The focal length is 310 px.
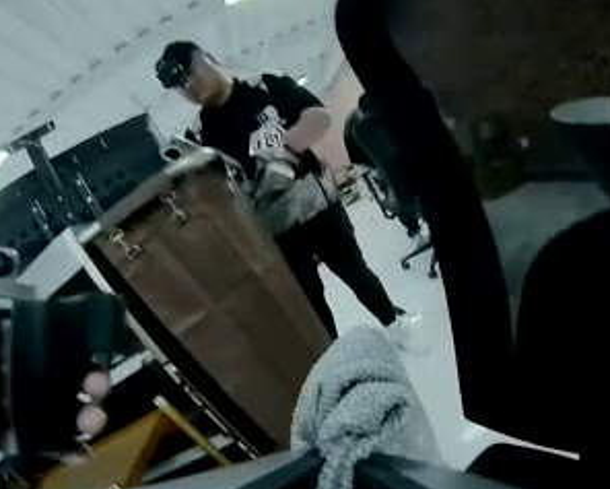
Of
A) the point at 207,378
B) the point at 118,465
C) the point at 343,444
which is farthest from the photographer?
the point at 207,378

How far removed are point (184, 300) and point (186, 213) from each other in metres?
0.180

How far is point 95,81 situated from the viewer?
2578mm

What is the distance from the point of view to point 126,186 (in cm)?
136.0

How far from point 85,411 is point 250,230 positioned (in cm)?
57.3

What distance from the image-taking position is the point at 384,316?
1.551 metres

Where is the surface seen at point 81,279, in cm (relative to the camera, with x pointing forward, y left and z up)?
(58.8, 46.7, -5.8)

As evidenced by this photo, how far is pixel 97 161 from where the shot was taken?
1.350 metres

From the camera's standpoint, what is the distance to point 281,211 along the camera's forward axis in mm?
1084

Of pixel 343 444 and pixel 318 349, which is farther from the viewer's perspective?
pixel 318 349

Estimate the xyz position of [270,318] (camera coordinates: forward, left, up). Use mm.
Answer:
(703, 80, -169)

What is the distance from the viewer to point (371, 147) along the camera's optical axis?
180.8 centimetres

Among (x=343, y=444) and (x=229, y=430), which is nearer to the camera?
(x=343, y=444)

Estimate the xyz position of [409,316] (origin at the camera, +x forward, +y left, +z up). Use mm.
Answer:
(1733, -611, -418)

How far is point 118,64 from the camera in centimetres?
259.5

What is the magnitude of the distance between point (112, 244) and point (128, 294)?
106mm

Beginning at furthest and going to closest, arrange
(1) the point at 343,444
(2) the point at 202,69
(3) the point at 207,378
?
(2) the point at 202,69 > (3) the point at 207,378 > (1) the point at 343,444

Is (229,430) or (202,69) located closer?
(229,430)

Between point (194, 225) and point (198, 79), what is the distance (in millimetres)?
677

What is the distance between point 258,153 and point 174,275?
51.1 cm

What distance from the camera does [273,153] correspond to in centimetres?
98.5

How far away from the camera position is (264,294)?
688mm

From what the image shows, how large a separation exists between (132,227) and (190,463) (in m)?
0.589
